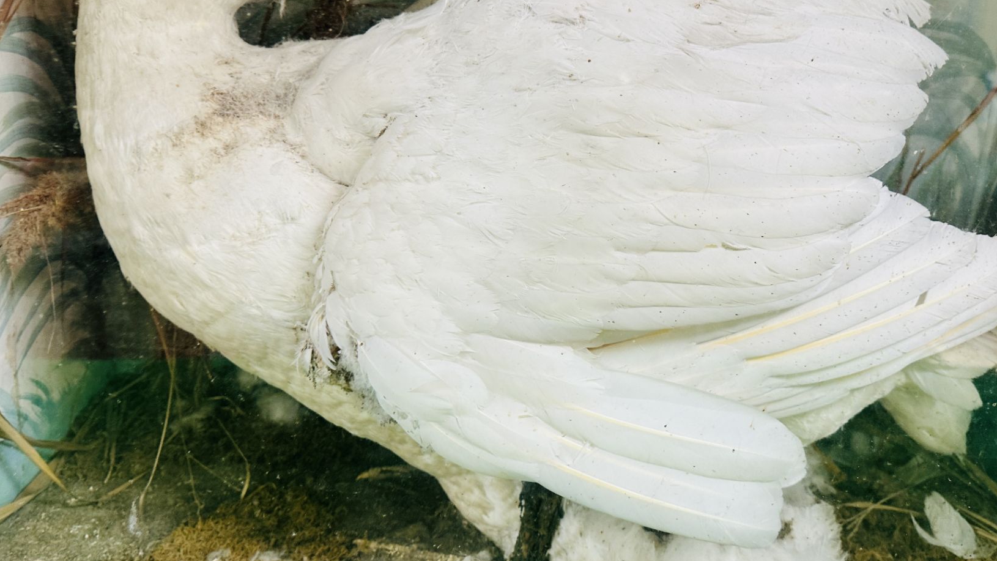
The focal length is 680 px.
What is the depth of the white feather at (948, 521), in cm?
100.5
